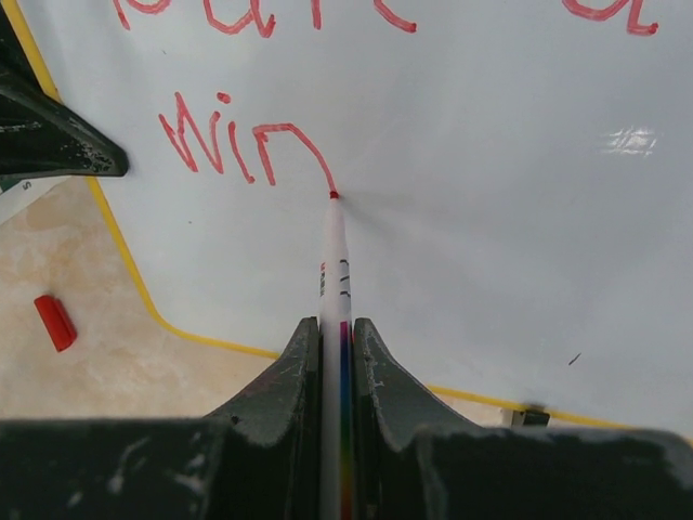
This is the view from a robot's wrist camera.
Taking depth into account, the point at (523, 384) and the point at (373, 404) are one hundred ninety-five millimetres apart.
By my estimate, the point at (537, 131) is one hundred fifty-five millimetres from the camera.
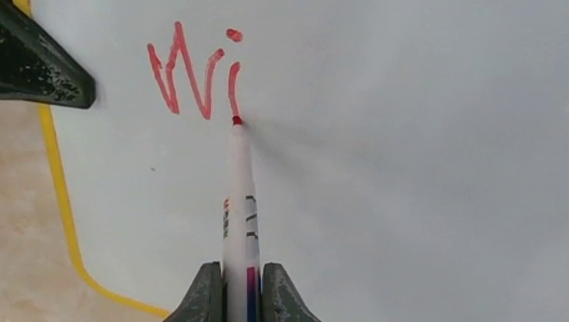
Taking depth into account, the point at (310, 51) and the point at (49, 14) are ninety-four millimetres apart.
By my estimate, the point at (65, 33) is one hundred ninety-three millimetres from the camera.
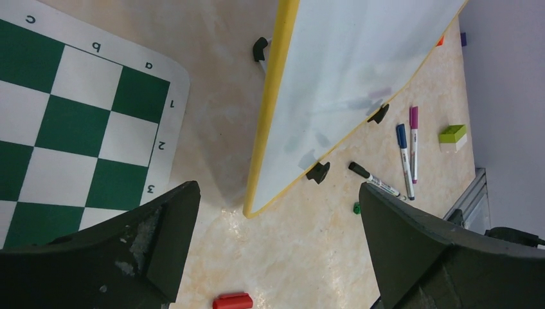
Taking depth into account, the point at (342, 152) and the point at (253, 86) are one hundred sixty-five millimetres apart.
By my estimate, the point at (342, 152) is three hundred eighty-eight millimetres from the camera.
